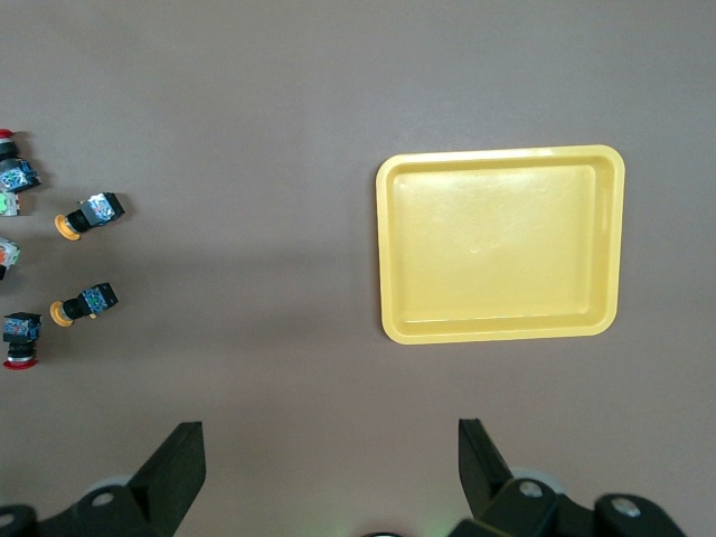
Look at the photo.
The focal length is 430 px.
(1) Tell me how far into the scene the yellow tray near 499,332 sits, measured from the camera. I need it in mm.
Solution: 616 millimeters from the camera.
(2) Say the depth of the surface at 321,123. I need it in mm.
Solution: Its depth is about 588 millimeters.
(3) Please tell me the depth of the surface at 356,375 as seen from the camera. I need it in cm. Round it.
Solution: It's about 65 centimeters away.
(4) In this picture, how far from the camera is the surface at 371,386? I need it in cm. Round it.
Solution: Roughly 66 centimeters.
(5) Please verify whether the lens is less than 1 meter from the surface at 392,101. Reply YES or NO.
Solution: YES
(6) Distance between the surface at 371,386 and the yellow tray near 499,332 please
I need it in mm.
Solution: About 205 millimeters.
